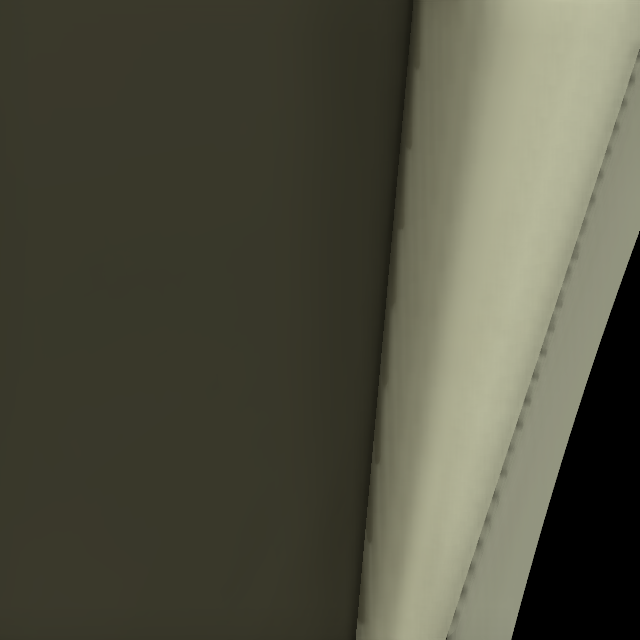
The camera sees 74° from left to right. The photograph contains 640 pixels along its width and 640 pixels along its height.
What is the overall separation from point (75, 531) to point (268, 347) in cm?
9.1

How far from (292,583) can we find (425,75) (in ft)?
1.061

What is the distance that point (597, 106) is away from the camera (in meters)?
0.186

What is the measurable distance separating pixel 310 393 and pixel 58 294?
15.0 centimetres

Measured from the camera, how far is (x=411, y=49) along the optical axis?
0.708 feet

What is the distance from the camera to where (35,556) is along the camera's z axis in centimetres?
11.2

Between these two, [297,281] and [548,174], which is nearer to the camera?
[297,281]

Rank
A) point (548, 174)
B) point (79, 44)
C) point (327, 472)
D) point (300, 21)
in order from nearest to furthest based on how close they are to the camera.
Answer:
point (79, 44) < point (300, 21) < point (548, 174) < point (327, 472)

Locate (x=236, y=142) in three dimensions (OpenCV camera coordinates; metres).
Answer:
(-0.026, -0.056, 0.132)

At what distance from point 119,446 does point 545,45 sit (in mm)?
235

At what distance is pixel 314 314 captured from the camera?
208 millimetres

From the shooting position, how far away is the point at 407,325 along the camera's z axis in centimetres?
29.1

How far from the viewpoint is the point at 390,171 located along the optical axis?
0.782 feet

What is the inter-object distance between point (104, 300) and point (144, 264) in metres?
0.015

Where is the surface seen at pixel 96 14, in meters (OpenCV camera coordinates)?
(-0.047, -0.064, 0.089)

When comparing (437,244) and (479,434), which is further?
(479,434)

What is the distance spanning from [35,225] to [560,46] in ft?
0.708

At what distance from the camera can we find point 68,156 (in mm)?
92

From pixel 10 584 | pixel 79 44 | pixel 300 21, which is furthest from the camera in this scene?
pixel 300 21

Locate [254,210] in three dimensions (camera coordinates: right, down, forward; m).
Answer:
(-0.023, -0.039, 0.148)

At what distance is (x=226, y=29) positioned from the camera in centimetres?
11.7

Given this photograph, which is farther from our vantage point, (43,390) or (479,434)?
(479,434)

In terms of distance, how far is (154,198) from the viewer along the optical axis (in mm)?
113
